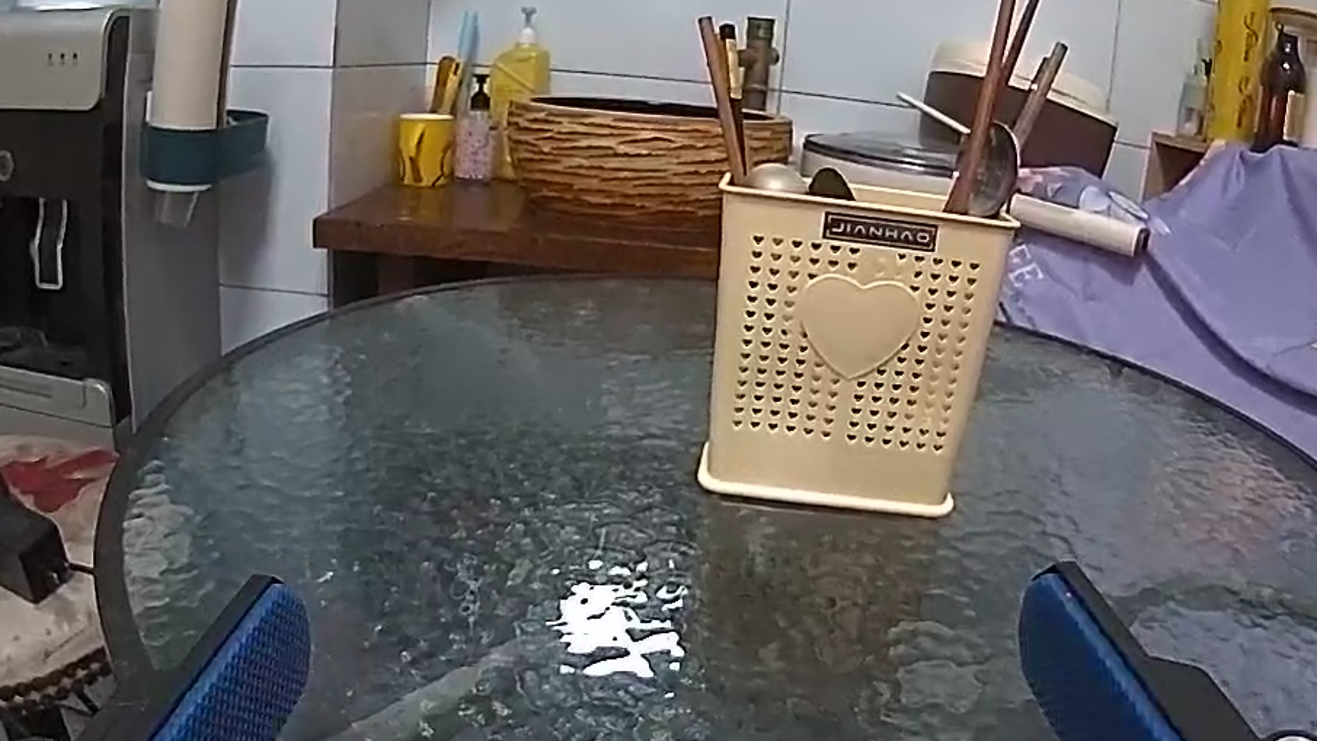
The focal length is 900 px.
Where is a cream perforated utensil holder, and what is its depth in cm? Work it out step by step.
Location: (847, 347)
Endpoints: (716, 333), (982, 360)
Apparent size = √((982 − 716)² + (360 − 333)²) = 267 px
Physical size ≈ 13.2 cm
Distance = focal length × physical size ÷ apparent size = 900 × 13.2 ÷ 267 = 44.5 cm
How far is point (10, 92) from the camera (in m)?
0.767
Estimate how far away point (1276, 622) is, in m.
0.347
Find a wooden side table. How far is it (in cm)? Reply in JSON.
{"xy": [448, 222], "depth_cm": 108.3}
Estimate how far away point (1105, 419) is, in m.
0.602
